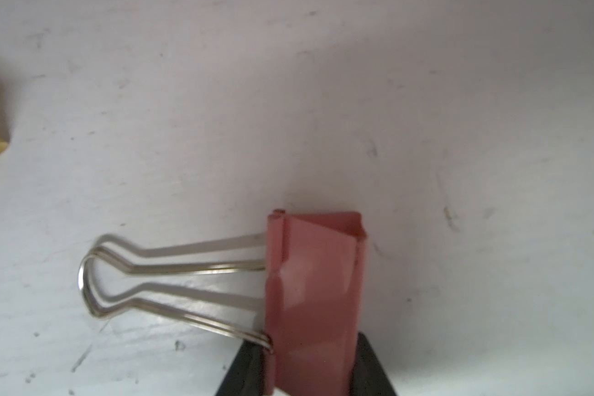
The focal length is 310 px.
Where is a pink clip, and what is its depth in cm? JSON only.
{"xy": [319, 291], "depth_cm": 8.3}
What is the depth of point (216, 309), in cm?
9.6
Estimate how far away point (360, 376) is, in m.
0.074
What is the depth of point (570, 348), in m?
0.099
